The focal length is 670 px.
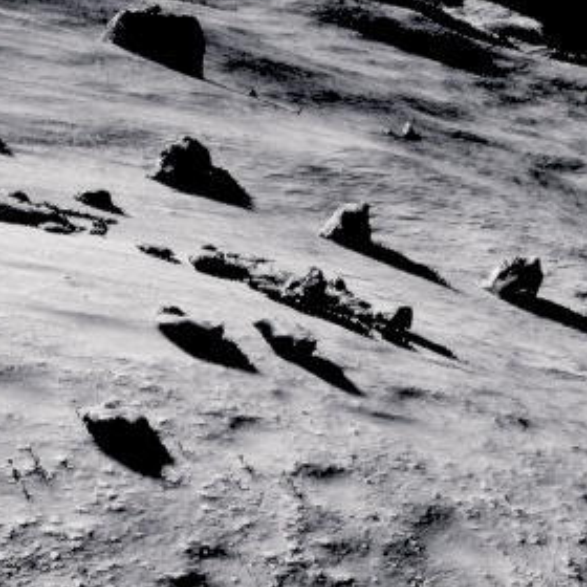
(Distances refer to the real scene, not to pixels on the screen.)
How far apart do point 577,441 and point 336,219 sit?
81.5 ft

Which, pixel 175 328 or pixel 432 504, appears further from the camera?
pixel 175 328

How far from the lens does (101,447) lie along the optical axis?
5.34 metres

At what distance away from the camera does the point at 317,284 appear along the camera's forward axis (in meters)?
14.7

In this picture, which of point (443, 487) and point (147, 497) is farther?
point (443, 487)

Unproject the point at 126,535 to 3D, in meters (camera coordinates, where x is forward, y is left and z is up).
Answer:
(4.27, 1.09, -1.59)

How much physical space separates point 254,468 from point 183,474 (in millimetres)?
743

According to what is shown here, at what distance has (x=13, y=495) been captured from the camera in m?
4.32

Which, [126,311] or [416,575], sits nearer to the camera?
[416,575]

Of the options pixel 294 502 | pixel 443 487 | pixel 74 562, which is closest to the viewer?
pixel 74 562

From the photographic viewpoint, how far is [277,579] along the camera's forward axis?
4302mm

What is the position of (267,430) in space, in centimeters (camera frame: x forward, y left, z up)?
(676, 26, -142)

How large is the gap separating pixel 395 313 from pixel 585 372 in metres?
9.60

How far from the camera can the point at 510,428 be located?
32.6ft

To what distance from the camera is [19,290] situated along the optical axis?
9205mm

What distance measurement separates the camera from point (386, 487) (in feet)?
20.6

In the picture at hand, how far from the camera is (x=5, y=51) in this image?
7024 centimetres

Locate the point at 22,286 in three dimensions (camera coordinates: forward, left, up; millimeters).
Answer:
(9476, 3610, 21)

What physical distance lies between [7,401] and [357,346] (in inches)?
299

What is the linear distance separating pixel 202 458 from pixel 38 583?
2189 millimetres

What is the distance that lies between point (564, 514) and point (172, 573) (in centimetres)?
503

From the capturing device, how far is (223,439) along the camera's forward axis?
6.22 metres

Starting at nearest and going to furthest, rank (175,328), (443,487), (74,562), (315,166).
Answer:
(74,562)
(443,487)
(175,328)
(315,166)
